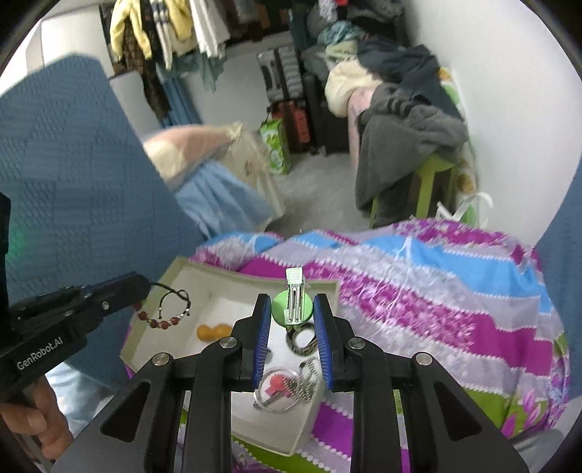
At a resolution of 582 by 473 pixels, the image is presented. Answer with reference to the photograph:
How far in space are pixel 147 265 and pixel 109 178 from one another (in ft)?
0.51

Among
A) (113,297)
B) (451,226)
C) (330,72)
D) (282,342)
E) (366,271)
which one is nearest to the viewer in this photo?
(113,297)

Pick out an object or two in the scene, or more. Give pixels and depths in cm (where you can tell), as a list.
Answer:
- patterned ring band (302, 340)
- beaded bracelet (164, 315)
- green hair clip (293, 309): 11.9 cm
- white tray (204, 271): 29.7 cm

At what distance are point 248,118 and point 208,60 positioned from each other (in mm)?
862

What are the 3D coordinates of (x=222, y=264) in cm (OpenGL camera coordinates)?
(-11.4, -3.7, -36.9)

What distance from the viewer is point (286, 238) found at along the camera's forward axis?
3.392 ft

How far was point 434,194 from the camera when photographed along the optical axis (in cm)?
64.2

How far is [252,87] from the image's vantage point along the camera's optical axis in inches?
67.39

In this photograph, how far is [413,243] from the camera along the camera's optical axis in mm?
344

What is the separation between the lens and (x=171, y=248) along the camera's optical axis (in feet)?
1.19

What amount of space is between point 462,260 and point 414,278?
10.0 centimetres

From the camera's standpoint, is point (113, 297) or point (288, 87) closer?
point (113, 297)

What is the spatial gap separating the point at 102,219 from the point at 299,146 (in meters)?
1.53

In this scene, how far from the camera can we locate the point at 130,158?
0.886ft

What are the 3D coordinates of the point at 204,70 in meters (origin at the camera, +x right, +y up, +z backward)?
(-0.617, 1.260, -1.189)

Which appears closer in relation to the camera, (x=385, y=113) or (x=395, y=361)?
(x=395, y=361)

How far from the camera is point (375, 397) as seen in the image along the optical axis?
0.05 meters

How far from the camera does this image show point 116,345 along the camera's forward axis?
9.25 inches
